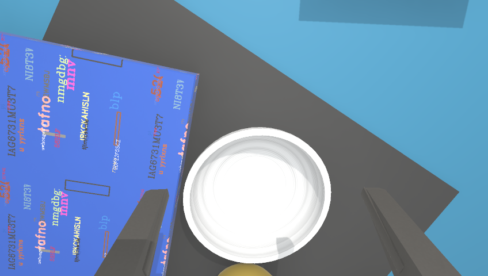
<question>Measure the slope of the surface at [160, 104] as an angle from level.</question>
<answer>0 deg</answer>
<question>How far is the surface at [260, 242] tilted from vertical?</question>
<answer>38 deg</answer>
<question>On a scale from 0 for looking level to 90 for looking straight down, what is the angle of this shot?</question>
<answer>74 deg</answer>
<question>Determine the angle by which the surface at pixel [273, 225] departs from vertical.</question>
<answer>60 deg</answer>
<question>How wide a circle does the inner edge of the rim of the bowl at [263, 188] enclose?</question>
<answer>8.9 cm</answer>
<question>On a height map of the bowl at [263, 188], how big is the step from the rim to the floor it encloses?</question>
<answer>2.3 cm</answer>
